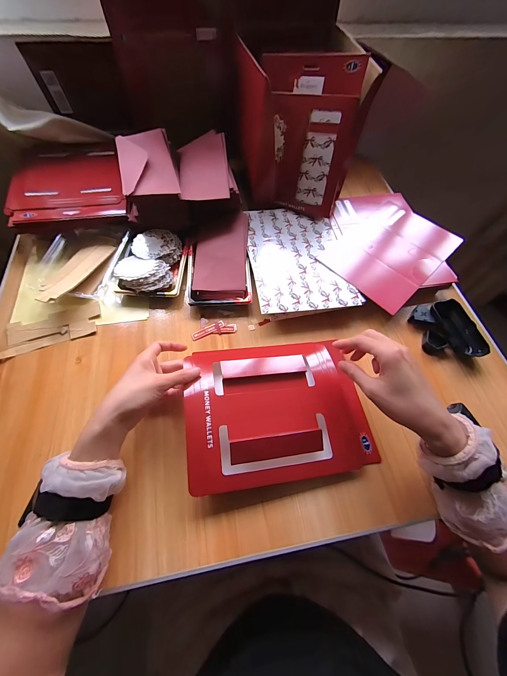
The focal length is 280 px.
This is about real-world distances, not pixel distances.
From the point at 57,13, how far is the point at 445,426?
3.175ft

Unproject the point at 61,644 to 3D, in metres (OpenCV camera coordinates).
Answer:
(-0.185, 0.295, 0.265)

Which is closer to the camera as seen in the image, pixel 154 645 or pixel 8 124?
pixel 154 645

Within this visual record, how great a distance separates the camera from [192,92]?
0.594 metres

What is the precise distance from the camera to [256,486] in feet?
1.146

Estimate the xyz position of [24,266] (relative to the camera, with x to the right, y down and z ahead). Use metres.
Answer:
(-0.438, -0.137, 0.526)

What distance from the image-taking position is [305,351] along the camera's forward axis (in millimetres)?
446

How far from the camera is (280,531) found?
0.336 meters

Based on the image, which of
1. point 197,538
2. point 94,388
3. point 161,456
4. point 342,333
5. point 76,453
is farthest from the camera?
point 342,333

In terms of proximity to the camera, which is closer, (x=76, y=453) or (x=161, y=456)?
(x=76, y=453)

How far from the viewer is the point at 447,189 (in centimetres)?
122.0

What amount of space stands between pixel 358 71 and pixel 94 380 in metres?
0.635

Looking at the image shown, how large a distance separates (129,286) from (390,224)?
529mm

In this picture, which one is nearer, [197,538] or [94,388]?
[197,538]

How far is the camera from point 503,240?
1199mm

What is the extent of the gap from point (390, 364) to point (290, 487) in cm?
20.2

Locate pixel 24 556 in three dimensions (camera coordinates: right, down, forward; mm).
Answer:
(-212, 202, 255)

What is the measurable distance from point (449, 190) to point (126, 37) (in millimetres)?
1312

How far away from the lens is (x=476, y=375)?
45.4 centimetres

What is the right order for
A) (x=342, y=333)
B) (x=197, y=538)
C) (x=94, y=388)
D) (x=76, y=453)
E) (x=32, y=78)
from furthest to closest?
(x=32, y=78)
(x=342, y=333)
(x=94, y=388)
(x=197, y=538)
(x=76, y=453)

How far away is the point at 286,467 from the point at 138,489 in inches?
7.58

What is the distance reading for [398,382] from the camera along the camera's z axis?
30.6cm

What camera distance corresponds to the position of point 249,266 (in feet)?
1.679
